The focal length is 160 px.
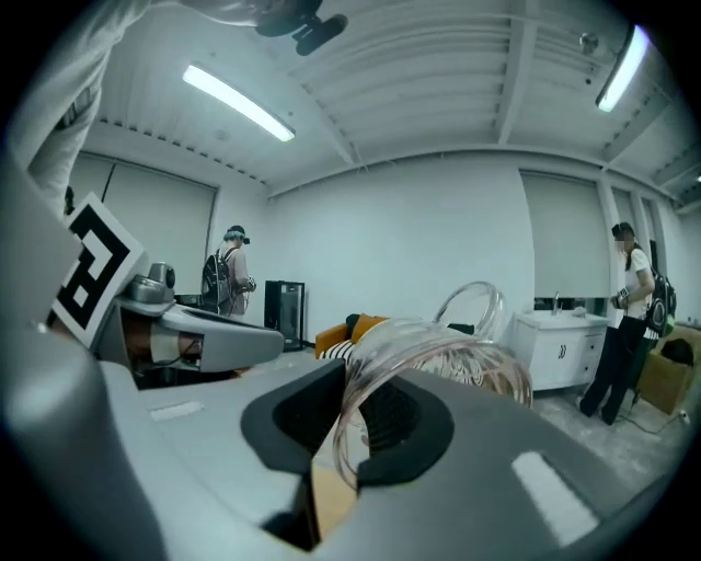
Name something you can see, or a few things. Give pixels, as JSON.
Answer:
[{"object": "mug", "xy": [438, 356]}]

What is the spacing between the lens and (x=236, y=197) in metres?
3.272

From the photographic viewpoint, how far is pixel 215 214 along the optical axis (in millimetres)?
2924

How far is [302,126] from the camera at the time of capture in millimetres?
2208

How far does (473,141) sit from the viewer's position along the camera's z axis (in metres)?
1.834

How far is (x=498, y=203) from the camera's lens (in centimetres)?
172.9
